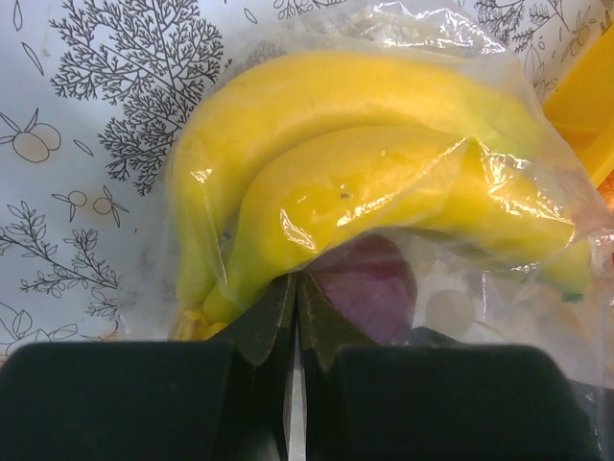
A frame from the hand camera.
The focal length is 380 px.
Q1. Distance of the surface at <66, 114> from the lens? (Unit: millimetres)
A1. about 130 millimetres

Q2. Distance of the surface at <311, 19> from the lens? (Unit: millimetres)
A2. about 154 millimetres

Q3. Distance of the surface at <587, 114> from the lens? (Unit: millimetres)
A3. about 205 millimetres

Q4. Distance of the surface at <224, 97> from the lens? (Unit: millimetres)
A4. about 127 millimetres

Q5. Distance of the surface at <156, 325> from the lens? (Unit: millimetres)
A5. about 176 millimetres

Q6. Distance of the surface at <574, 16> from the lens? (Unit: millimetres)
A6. about 220 millimetres

